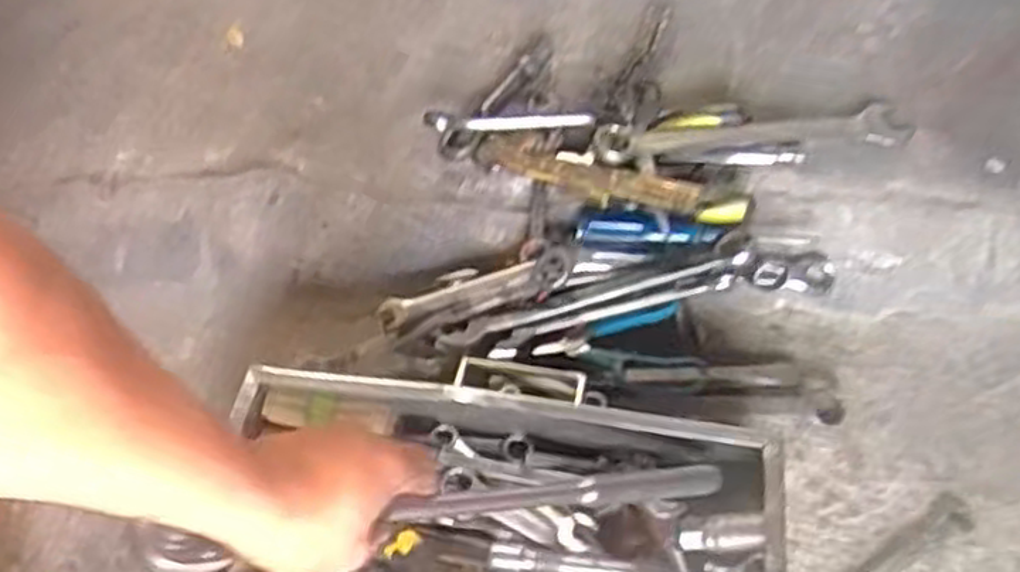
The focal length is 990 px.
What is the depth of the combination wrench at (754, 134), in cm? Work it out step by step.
Edge pixels: (593, 149), (910, 124)
True size across the view ≈ 28.3 cm
Size in the image = √((910 - 593)² + (149 - 124)²) = 318 px
Depth = focal length · true size / size in the image = 990 · 28.3 / 318 = 88.1 cm
